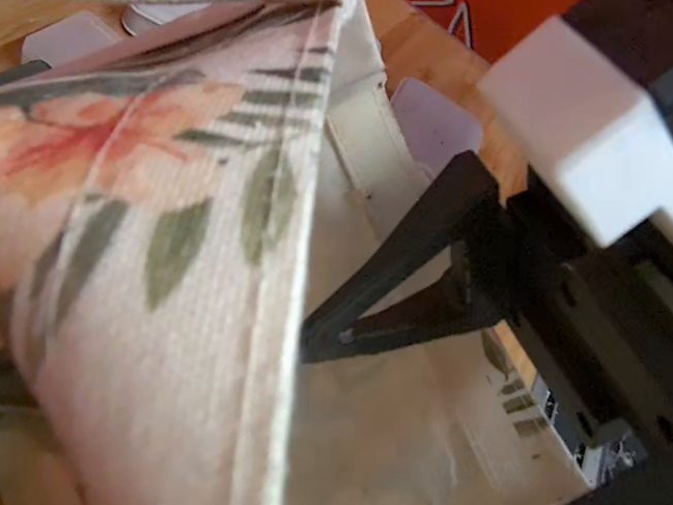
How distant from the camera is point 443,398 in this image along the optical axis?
26.3 centimetres

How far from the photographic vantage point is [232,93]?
0.395 feet

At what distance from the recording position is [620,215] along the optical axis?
0.16 m

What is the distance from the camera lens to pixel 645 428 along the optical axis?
19.9 cm

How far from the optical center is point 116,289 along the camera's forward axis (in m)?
0.09

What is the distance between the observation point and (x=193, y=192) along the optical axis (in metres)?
0.10

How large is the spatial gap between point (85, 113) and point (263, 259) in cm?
5.1

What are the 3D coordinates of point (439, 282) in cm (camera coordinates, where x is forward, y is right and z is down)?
(24.3, 3.4, 0.8)

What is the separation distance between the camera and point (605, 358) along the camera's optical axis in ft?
0.68

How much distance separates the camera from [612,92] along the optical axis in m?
0.15

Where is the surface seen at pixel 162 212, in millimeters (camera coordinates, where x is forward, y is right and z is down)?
(100, -26, -6)

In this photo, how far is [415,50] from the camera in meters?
0.74

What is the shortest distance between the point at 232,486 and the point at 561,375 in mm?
171

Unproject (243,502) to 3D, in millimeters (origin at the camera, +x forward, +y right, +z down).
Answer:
(81, -11, 25)
